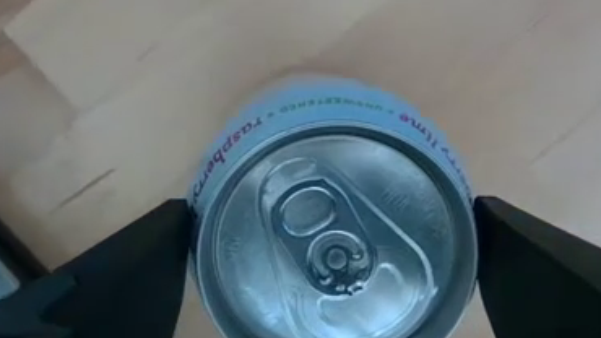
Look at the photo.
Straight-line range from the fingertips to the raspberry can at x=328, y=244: 0.7 cm.
